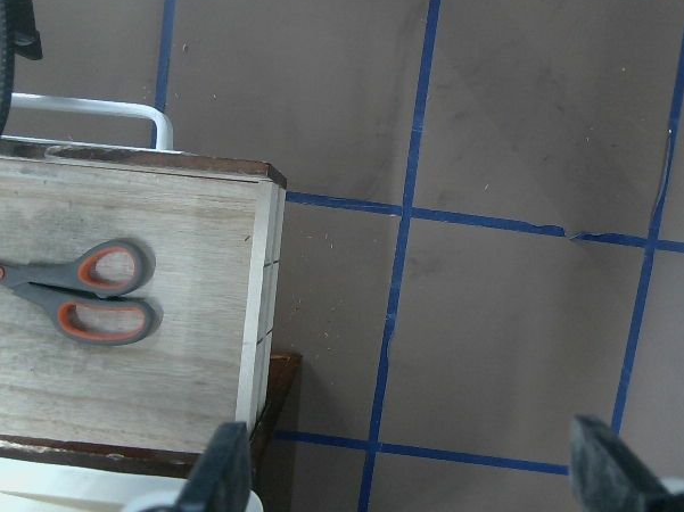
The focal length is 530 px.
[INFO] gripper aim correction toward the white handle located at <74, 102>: left: 212 millimeters, up: 130 millimeters
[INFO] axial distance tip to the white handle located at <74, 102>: 211 millimeters
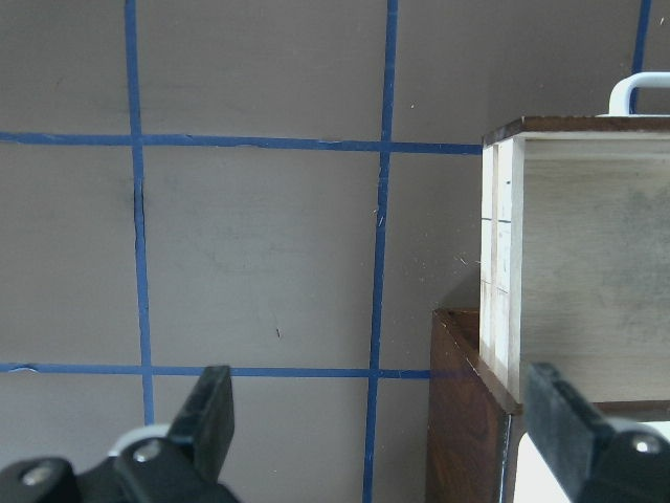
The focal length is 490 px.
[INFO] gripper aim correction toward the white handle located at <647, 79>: right: 192 millimeters, up: 117 millimeters
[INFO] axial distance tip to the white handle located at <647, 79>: 207 millimeters
